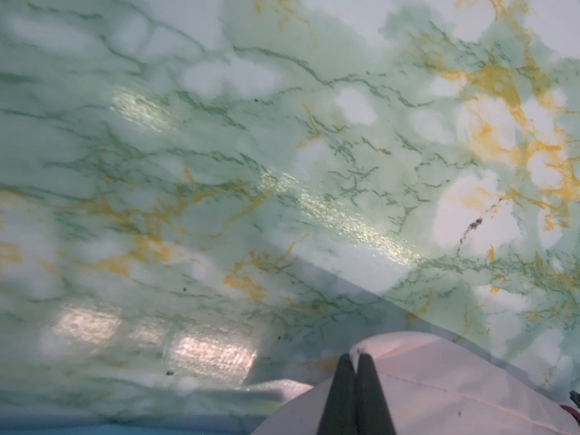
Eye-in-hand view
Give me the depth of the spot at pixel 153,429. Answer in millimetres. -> 132 mm
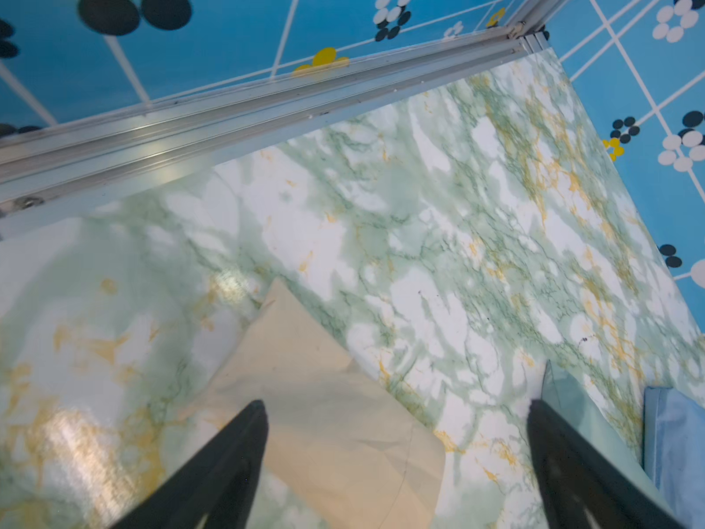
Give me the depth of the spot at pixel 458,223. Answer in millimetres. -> 287 mm
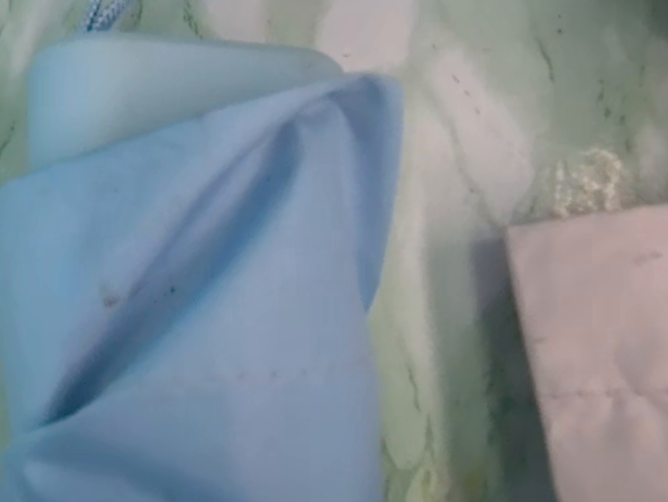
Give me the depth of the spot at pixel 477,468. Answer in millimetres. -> 134 mm
